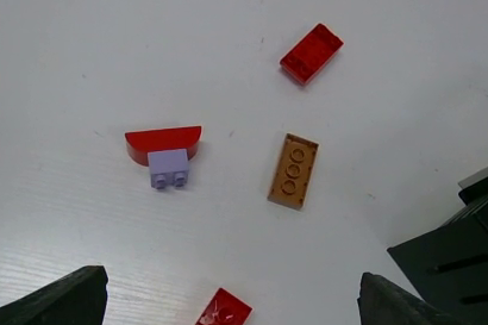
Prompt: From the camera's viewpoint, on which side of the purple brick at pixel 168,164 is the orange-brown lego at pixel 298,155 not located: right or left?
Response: Left

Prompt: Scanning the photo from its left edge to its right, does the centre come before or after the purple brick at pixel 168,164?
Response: After

